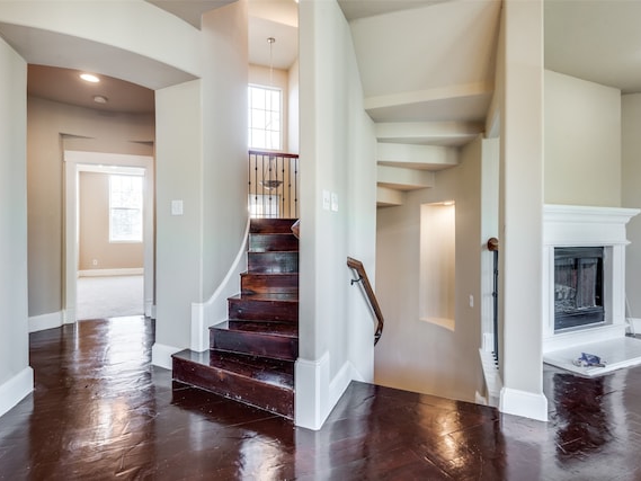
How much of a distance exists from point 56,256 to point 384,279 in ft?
14.3

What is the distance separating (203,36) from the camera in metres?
2.94

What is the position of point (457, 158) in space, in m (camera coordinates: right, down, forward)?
(1.54, -0.92, 4.00)

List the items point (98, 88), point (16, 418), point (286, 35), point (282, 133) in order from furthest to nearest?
point (282, 133) > point (286, 35) > point (98, 88) > point (16, 418)

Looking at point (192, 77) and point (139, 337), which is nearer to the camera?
point (192, 77)

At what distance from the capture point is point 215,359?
2.69 m

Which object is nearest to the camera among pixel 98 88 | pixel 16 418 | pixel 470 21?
pixel 16 418

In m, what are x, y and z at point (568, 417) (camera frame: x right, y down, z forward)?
(1.63, 1.16, 2.37)

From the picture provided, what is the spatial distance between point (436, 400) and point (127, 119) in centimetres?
496

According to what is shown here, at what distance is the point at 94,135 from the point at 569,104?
5.82 m

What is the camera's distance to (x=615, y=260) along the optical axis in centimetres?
419

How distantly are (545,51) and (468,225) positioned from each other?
73.5 inches

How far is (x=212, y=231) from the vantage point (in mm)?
3039

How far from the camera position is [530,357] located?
7.59ft

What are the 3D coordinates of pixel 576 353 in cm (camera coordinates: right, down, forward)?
(263, 116, 371)

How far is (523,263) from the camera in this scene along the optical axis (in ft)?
7.55

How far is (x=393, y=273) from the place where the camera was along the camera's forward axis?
16.5 ft

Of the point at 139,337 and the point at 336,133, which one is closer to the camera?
the point at 336,133

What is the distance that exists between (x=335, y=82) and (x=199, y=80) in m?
1.22

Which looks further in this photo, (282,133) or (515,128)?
(282,133)

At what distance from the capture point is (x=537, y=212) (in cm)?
227

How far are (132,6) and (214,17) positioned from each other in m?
0.78

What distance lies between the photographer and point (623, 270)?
423cm
